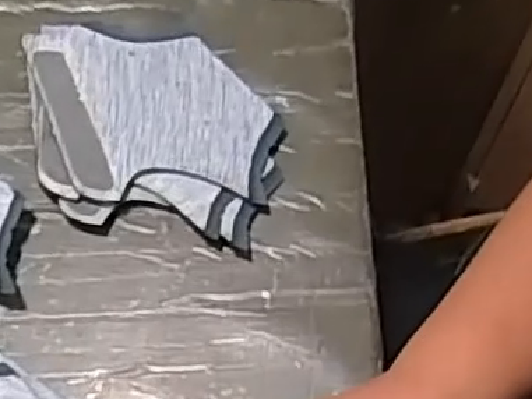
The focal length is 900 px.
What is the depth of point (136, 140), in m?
0.464
